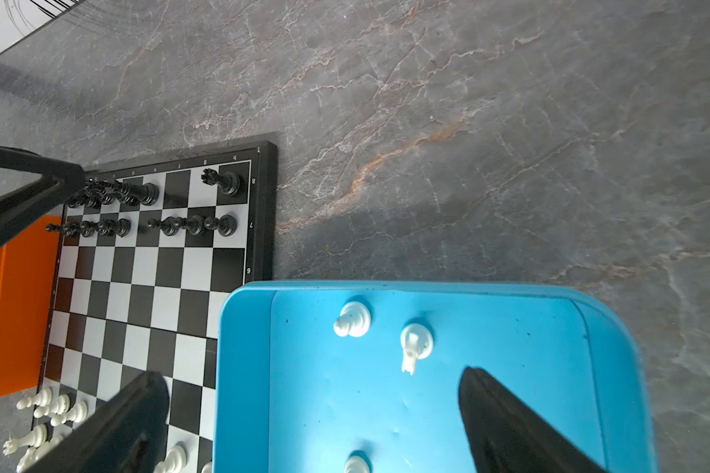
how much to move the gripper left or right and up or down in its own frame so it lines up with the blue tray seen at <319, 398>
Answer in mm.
Move 7 millimeters to the right and 107 millimeters down.
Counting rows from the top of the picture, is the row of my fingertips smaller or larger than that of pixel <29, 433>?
The row number is smaller for the fingertips.
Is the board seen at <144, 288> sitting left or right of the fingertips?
Hmm, left.
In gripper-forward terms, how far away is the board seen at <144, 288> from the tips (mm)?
Approximately 153 millimeters.
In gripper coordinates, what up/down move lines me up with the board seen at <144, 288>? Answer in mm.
The up/down offset of the board seen at <144, 288> from the tool axis, in the gripper's own frame, is 92 millimeters down.
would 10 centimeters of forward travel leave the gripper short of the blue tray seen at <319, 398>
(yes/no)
No.
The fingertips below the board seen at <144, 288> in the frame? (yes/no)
Yes.
